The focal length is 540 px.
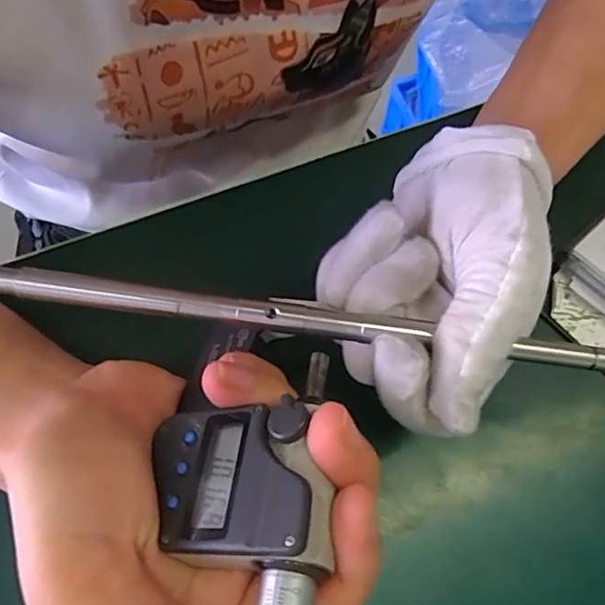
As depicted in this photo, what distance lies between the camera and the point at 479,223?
173mm

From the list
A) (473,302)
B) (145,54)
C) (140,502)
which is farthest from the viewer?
(145,54)

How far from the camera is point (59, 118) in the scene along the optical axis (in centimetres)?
22.0

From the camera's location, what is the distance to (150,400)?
174 mm

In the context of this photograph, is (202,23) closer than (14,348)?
No

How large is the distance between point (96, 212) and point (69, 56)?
0.444ft

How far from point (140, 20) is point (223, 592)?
0.627 ft

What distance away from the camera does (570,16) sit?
0.249 meters

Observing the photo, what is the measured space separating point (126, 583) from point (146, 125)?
6.96 inches

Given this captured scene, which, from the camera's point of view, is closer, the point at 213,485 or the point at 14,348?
the point at 213,485

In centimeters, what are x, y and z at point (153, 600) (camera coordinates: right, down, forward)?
(-3.7, 7.3, 12.9)

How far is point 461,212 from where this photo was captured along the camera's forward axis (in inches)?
7.04

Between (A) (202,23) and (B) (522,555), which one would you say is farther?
(B) (522,555)

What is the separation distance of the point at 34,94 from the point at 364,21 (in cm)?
14.1

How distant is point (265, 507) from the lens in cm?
13.3

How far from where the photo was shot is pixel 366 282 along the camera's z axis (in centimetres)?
18.7

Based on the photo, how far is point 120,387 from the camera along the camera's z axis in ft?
0.564

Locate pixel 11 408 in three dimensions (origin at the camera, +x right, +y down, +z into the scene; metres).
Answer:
(-0.088, 0.032, 0.160)

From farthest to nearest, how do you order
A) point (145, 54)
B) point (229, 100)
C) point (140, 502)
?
point (229, 100) > point (145, 54) > point (140, 502)

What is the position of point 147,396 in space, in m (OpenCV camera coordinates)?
(-0.051, 0.031, 0.174)

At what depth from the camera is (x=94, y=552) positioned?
130mm

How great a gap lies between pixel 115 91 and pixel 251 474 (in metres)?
0.156
